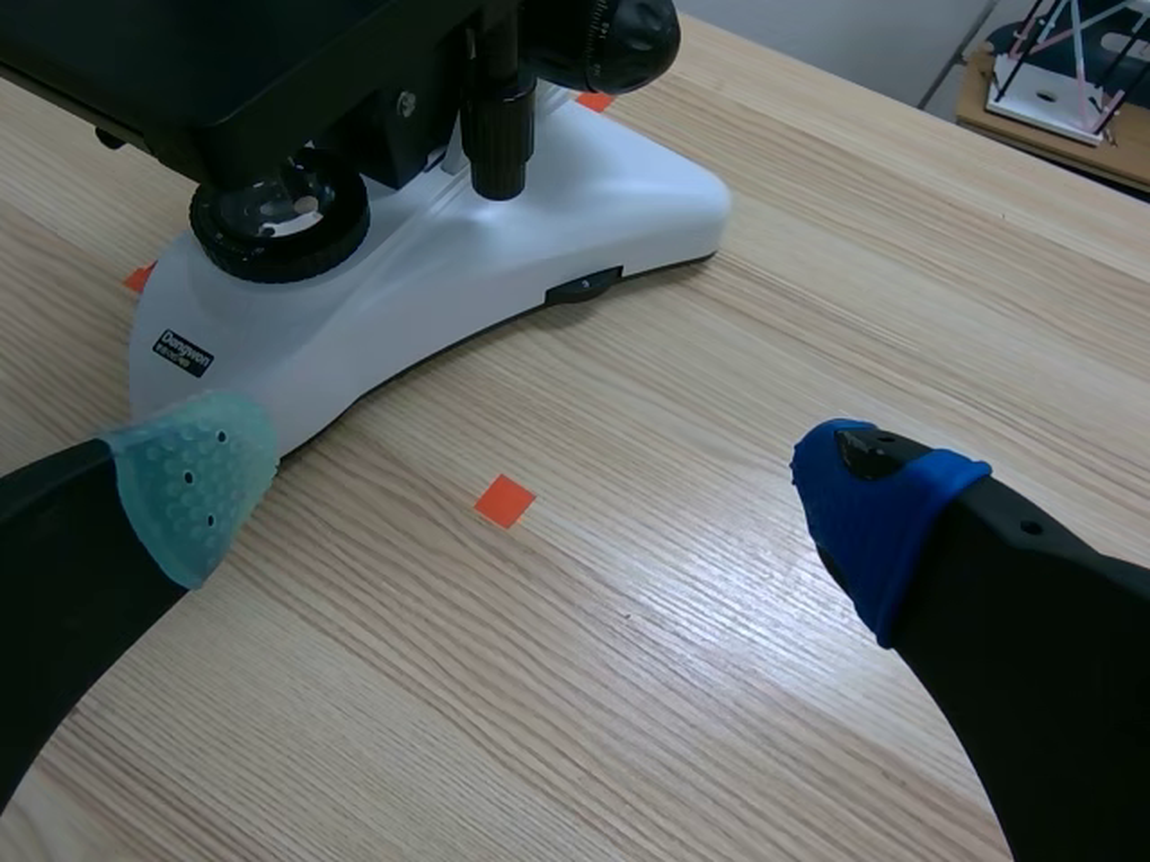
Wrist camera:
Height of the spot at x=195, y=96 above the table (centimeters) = 18.1
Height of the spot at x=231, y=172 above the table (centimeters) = 16.9
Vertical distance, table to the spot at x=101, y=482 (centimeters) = 20.3
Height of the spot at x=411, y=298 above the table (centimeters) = 5.7
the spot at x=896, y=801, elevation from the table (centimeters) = 0.0
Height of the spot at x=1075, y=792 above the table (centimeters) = 21.2
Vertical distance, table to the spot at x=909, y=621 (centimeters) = 19.3
